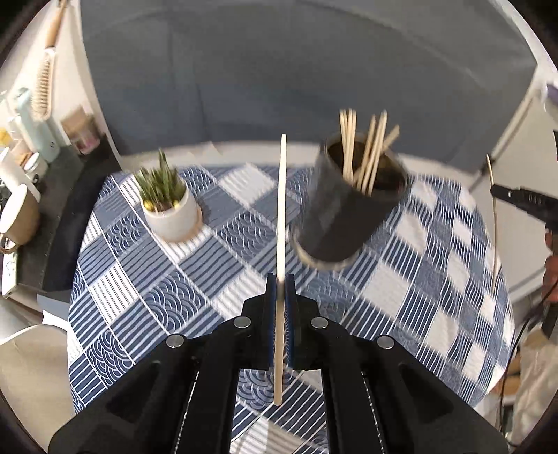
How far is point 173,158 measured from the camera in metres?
0.43

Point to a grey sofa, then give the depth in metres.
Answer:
[279,70], 0.296 metres

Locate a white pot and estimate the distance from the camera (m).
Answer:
[174, 217], 0.248 m

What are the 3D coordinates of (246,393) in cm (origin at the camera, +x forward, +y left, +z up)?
(20.2, 3.9, -20.1)

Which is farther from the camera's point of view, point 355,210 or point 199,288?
point 199,288

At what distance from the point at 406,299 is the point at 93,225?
559 millimetres

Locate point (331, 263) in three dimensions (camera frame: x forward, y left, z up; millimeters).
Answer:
(298, -76, -51)

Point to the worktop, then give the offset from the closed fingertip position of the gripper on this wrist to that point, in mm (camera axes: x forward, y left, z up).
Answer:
(436, 272), offset (192, -304, -52)

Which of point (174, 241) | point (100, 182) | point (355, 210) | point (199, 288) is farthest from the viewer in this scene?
point (100, 182)

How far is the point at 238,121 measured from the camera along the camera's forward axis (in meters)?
0.38

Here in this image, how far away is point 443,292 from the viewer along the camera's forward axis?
0.30 m

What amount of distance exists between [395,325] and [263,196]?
0.30 meters

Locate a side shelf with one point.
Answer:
(64,183)

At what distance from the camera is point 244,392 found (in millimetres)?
203

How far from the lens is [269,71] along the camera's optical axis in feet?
0.97

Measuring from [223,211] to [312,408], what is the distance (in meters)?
0.32

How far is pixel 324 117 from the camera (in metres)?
0.39

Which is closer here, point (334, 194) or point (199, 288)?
point (334, 194)

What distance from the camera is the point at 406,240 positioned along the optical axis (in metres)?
0.35

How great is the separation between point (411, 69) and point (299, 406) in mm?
590

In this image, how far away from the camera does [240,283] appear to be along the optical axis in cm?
28.0
